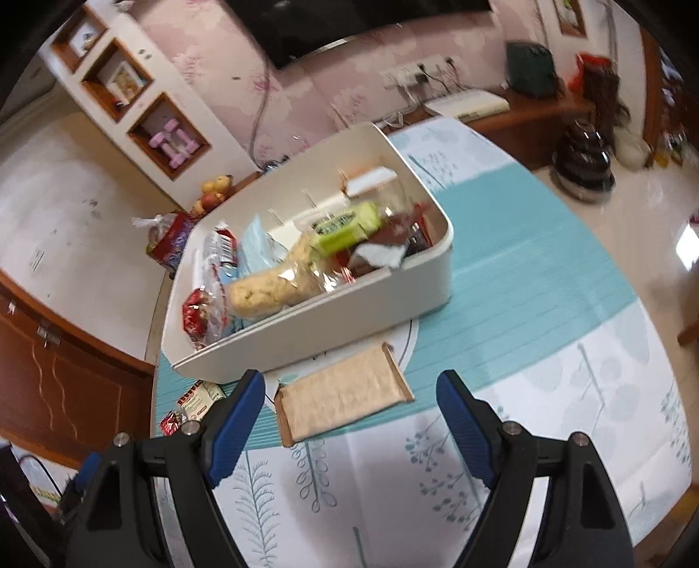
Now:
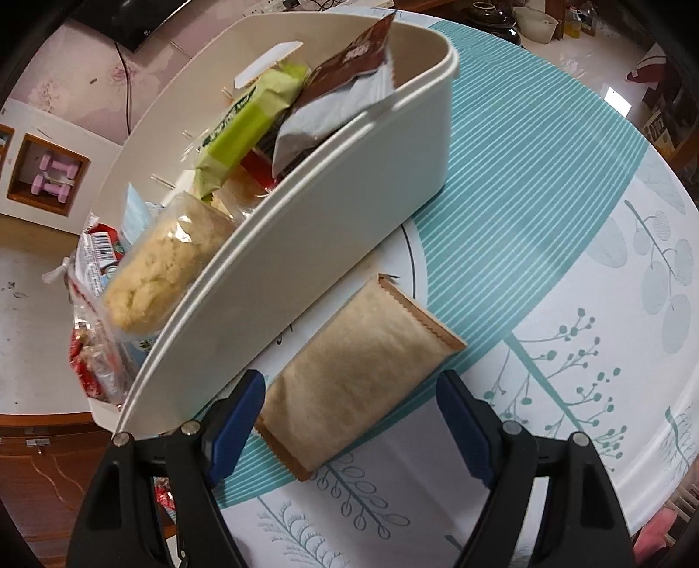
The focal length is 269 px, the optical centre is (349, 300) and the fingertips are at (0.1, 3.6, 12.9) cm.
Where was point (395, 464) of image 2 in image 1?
[346, 457]
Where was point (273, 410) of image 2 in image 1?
[292, 394]
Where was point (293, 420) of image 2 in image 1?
[300, 404]
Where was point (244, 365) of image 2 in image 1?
[290, 361]
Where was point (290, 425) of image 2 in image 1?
[297, 406]
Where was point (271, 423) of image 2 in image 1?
[286, 401]
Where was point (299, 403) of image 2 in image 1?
[309, 394]
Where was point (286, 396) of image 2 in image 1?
[304, 388]
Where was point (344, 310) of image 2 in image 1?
[357, 355]
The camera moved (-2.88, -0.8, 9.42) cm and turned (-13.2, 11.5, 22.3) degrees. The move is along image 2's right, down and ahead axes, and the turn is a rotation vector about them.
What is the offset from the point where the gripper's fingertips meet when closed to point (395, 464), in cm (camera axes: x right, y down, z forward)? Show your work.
In image 1: (346, 457)
Lens distortion: large, but it mostly cancels out here
Without the rotation = (346, 457) rotated by (13.2, -11.5, -22.3) degrees = (339, 384)
Disparity in y = 384 − 464 = -80 px
Pixels from centre = 384 − 300 = 84 px
Depth = (focal length × move down − pixels from centre × move ahead) ÷ disparity = (269 × (-0.8) − 84 × 9.42) ÷ (-80) = (-215.2 − 791.28) ÷ (-80) = -1006.48 ÷ (-80) = 12.6 cm
Right of the camera ≈ 2.5 cm
Down from the camera ≈ 9.0 cm
From the fingertips = (right, down, depth) − fingertips = (2.5, 9.0, 12.6) − (0.1, 3.6, 12.9) = (2.4, 5.4, -0.3) cm
Between the fingers? no
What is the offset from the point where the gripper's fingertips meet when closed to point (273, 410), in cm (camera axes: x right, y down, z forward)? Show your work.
In image 1: (292, 394)
Lens distortion: small
Without the rotation = (292, 394) rotated by (13.2, -11.5, -22.3) degrees = (268, 357)
Disparity in y = 357 − 410 = -53 px
Pixels from centre = 357 − 300 = 57 px
Depth = (focal length × move down − pixels from centre × move ahead) ÷ disparity = (269 × (-0.8) − 57 × 9.42) ÷ (-53) = (-215.2 − 536.94) ÷ (-53) = -752.14 ÷ (-53) = 14.2 cm
Right of the camera ≈ -4.4 cm
Down from the camera ≈ 6.4 cm
From the fingertips = (right, down, depth) − fingertips = (-4.4, 6.4, 14.2) − (0.1, 3.6, 12.9) = (-4.5, 2.8, 1.3) cm
Between the fingers? no
